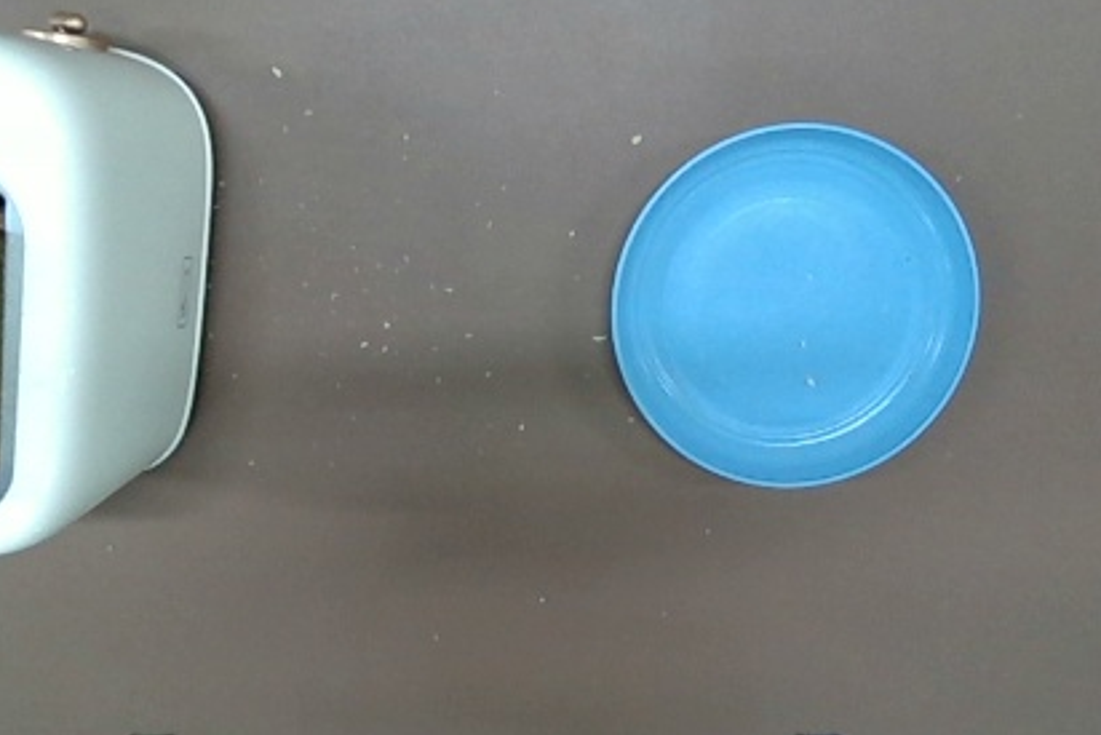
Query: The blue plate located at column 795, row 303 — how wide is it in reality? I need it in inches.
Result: It's about 8.0in across.
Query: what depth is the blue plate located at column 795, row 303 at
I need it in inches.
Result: 22.7in, roughly.
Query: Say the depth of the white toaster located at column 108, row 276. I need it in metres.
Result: Its depth is about 0.447m.
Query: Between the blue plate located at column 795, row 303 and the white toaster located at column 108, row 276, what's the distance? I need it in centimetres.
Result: Estimated: 35.1cm.
